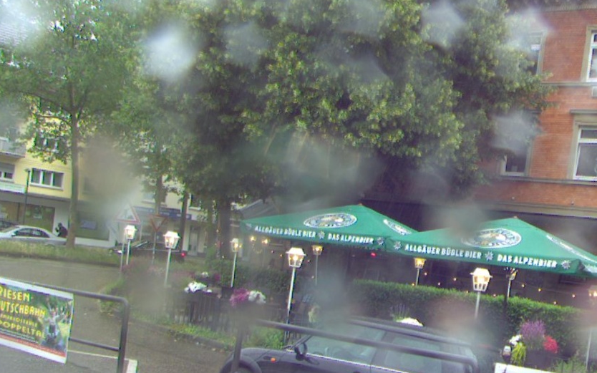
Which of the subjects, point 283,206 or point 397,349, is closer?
point 397,349

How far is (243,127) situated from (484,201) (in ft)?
31.9

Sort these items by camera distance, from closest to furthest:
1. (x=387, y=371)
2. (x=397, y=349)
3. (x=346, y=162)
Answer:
(x=387, y=371)
(x=397, y=349)
(x=346, y=162)

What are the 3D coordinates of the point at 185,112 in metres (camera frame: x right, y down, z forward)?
(-3.54, -2.22, 24.14)

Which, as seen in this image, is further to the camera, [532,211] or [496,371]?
[532,211]

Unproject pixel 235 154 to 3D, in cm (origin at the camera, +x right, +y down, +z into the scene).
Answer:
(-183, -90, 2234)

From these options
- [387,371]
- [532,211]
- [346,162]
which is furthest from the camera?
[532,211]

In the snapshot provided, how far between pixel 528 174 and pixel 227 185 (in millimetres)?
11171

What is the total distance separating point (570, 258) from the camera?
12156 mm

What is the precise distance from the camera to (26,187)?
5871 cm

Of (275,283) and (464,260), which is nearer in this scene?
(464,260)

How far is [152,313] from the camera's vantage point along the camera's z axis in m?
18.2

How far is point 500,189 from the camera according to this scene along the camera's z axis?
26.4m

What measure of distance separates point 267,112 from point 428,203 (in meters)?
10.5

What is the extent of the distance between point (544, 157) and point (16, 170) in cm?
4491

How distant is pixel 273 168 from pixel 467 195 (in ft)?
21.7

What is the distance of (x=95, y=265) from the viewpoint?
1495 inches

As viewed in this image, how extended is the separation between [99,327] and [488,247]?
27.9 ft

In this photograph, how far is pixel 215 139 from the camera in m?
24.9

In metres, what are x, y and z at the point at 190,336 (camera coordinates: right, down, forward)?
(-2.35, 3.20, 15.88)

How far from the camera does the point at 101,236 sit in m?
62.4

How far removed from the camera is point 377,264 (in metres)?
29.2

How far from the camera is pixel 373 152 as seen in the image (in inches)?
746
